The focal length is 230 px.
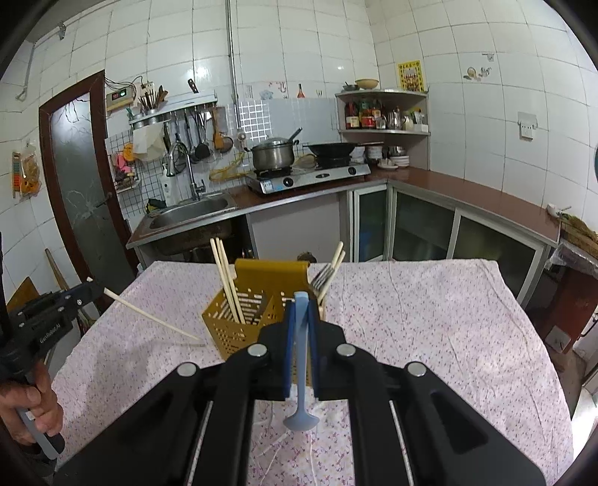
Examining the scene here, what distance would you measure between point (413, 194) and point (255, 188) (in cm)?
91.6

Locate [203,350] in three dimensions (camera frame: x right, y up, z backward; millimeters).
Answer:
(-176, -192, -364)

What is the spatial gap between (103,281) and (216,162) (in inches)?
53.17

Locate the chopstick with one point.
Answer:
(153, 318)

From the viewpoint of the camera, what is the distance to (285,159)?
1233 millimetres

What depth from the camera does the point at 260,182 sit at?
3.696ft

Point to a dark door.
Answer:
[79, 180]

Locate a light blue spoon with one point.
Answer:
(301, 374)

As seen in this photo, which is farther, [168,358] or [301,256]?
[301,256]

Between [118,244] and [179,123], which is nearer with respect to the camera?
[179,123]

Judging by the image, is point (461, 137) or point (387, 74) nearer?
point (461, 137)

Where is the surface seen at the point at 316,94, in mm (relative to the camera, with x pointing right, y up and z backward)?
(130, 1179, -1520)

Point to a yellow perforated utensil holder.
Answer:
(239, 318)

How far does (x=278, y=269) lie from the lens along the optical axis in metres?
0.30

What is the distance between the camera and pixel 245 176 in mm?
1455

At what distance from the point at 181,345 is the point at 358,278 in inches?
16.12

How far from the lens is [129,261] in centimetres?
139.1

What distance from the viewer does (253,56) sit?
1202 millimetres

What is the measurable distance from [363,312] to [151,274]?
1.994 feet

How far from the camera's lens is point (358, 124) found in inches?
63.68

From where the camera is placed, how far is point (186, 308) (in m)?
0.47

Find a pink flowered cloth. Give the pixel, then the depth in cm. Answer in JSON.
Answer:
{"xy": [430, 318], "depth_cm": 37.3}
